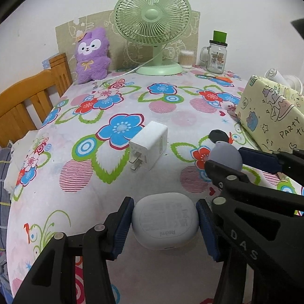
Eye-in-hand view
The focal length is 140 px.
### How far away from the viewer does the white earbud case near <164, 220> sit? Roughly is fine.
9 centimeters

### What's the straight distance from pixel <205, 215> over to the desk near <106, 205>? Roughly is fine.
11 centimeters

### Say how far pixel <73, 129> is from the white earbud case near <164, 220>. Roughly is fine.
24 centimeters

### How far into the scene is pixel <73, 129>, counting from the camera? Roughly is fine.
25 centimeters

